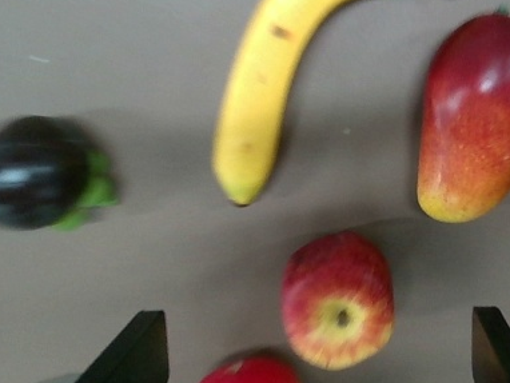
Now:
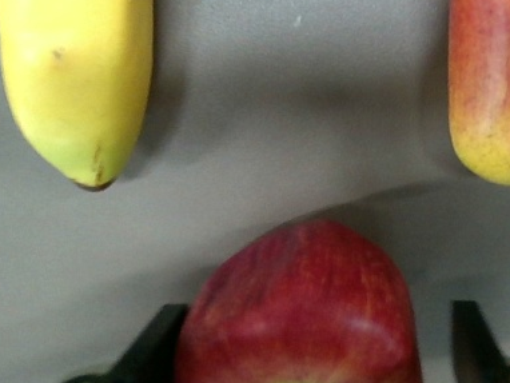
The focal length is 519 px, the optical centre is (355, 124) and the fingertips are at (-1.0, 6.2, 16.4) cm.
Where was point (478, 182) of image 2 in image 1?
[429, 218]
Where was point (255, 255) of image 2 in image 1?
[318, 246]
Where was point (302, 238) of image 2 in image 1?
[342, 239]
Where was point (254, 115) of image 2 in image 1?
[320, 177]
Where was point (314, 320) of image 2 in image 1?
[348, 272]
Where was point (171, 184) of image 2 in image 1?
[273, 207]
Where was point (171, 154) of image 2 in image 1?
[276, 191]
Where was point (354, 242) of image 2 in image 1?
[365, 243]
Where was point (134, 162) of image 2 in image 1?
[259, 194]
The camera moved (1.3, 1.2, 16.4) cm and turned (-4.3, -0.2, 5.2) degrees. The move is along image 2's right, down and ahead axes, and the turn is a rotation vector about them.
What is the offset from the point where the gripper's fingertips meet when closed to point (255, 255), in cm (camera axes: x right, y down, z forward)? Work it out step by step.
Same point in image 1: (318, 246)
Lens distortion: small
Corrected for the turn = (318, 246) rotated by (4.3, 0.2, -5.2) degrees = (330, 208)
Disparity in x = 330 − 255 = 75 px
Pixels from centre = 330 − 355 = -25 px
Depth = (focal length × move right − pixels from centre × move ahead) / disparity = (519 × 1.3 − (-25) × 16.4) / 75 = (674.7 − (-410)) / 75 = 1084.7 / 75 = 14.5 cm
Right of the camera = (x − centre x) × depth / focal length = (255 − 355) × 14.5 / 519 = -2.8 cm
Down from the camera = (y − centre y) × depth / focal length = (255 − 124) × 14.5 / 519 = 3.7 cm
From the fingertips = (right, down, depth) − fingertips = (-2.8, 3.7, 14.5) − (-1.0, 6.2, 16.4) = (-1.8, -2.5, -1.9) cm
Would closing now pinch that exact spot? no
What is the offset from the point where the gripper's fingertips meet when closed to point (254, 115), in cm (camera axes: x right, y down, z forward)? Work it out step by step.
Same point in image 1: (320, 177)
Lens distortion: small
Corrected for the turn = (320, 177) rotated by (4.3, 0.2, -5.2) degrees = (325, 141)
Disparity in x = 325 − 254 = 71 px
Pixels from centre = 325 − 355 = -30 px
Depth = (focal length × move right − pixels from centre × move ahead) / disparity = (519 × 1.3 − (-30) × 16.4) / 71 = (674.7 − (-492)) / 71 = 1166.7 / 71 = 16.4 cm
Right of the camera = (x − centre x) × depth / focal length = (254 − 355) × 16.4 / 519 = -3.2 cm
Down from the camera = (y − centre y) × depth / focal length = (115 − 124) × 16.4 / 519 = -0.3 cm
From the fingertips = (right, down, depth) − fingertips = (-3.2, -0.3, 16.4) − (-1.0, 6.2, 16.4) = (-2.2, -6.5, 0.0) cm
Would closing now pinch that exact spot? no
